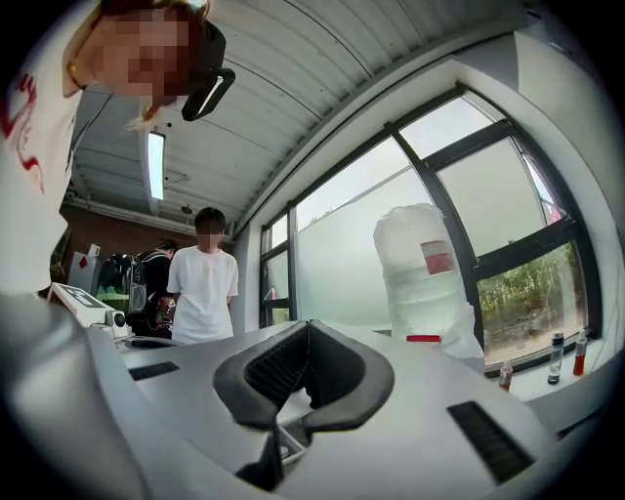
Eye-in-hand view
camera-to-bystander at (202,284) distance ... 0.73 m
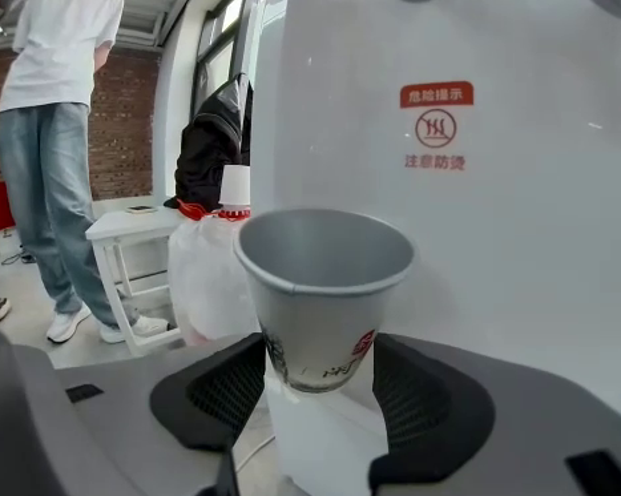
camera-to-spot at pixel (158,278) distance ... 1.05 m
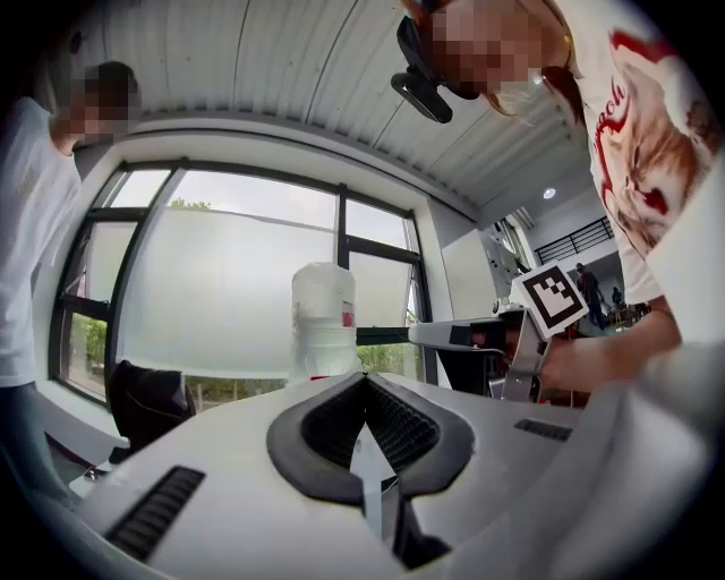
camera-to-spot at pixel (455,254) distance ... 1.47 m
